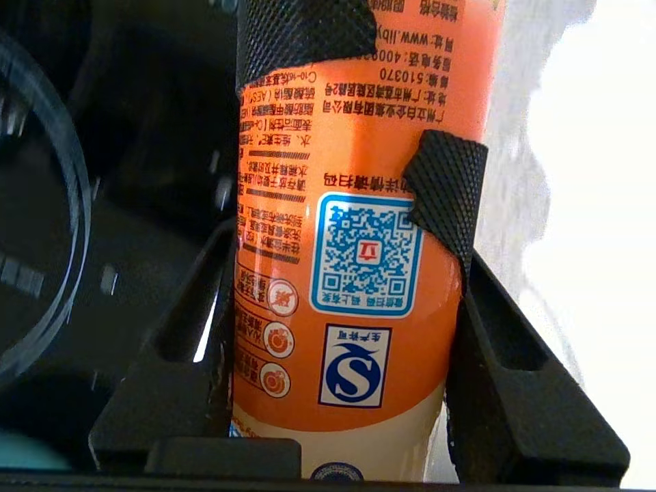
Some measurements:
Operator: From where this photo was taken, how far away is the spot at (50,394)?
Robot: Approximately 20.5 centimetres.
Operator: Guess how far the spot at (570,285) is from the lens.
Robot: Approximately 20.7 centimetres.
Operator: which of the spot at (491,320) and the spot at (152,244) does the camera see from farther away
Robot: The spot at (152,244).
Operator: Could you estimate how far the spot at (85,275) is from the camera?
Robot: Approximately 19.7 centimetres.
